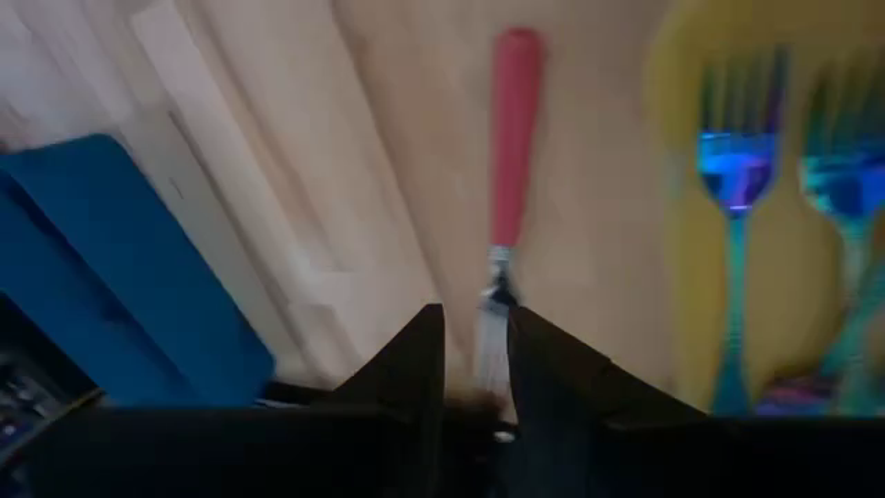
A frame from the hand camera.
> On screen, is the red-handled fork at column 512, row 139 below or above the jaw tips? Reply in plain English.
The red-handled fork at column 512, row 139 appears above the jaw tips in the camera image.
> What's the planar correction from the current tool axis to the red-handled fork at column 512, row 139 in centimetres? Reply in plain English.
1.9 centimetres to the right and 3.6 centimetres up, then it's aligned.
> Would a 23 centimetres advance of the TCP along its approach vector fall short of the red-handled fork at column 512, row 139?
no
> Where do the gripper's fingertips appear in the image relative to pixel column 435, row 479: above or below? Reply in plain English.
The gripper's fingertips appear above pixel column 435, row 479 in the image.
